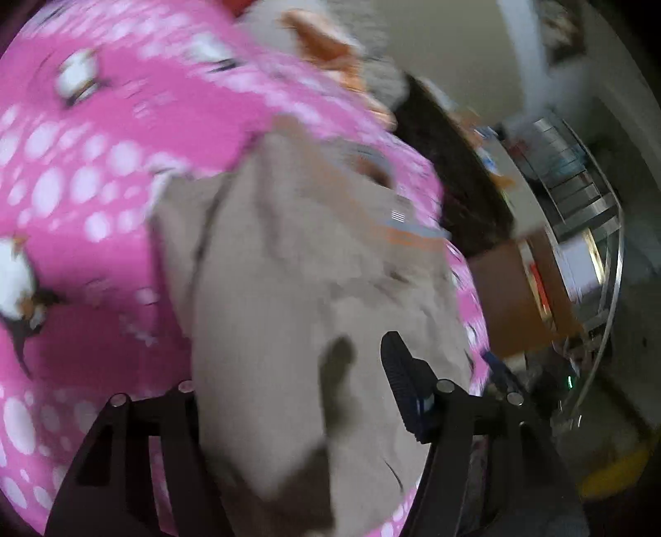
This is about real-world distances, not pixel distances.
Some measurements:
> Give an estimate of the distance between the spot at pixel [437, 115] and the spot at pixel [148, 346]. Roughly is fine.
128 centimetres.
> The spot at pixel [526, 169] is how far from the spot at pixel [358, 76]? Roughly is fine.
248 centimetres.
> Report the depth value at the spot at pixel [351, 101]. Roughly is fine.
35 centimetres.
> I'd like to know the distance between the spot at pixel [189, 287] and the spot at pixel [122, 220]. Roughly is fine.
5 centimetres.
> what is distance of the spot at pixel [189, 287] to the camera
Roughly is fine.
9 centimetres.
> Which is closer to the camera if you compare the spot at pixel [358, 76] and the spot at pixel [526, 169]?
The spot at pixel [358, 76].
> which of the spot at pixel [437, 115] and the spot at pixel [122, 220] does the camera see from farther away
The spot at pixel [437, 115].
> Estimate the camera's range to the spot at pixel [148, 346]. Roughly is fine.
8 centimetres.
